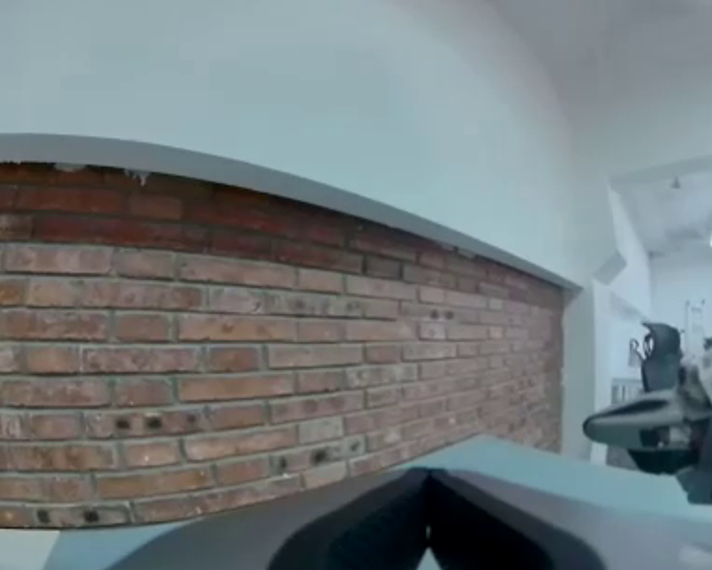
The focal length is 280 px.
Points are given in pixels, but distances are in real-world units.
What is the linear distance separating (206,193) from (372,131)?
1.215 ft

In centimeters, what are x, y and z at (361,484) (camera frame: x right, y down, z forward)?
(-0.1, 6.9, 8.4)

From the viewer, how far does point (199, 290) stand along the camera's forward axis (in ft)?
1.752

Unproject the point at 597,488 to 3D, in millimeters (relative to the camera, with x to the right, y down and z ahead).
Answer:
(534, 453, 382)

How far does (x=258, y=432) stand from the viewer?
1.739 feet

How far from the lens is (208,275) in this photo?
1.795ft

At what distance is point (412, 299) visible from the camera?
31.09 inches

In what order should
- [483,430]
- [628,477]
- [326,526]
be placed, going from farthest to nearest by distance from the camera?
[483,430] → [628,477] → [326,526]

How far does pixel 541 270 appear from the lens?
1032 mm

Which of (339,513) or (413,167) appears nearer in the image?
(339,513)

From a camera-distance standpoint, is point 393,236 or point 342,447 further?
point 393,236

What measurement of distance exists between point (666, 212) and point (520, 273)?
3319 millimetres

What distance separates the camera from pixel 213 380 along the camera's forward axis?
51.4 centimetres

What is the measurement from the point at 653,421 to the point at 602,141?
203.7 cm

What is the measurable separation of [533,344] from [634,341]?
10.011 ft

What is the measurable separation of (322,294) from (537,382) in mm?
1129

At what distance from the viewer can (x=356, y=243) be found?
0.725 metres

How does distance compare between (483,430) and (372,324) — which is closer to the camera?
(372,324)

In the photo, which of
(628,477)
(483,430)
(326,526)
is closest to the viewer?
(326,526)

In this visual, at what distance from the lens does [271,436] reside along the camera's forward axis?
1.774 ft

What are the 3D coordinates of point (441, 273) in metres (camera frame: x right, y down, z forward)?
(0.267, -0.040, 0.867)

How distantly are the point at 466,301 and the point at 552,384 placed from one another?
2.851ft

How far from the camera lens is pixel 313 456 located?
1.871 feet
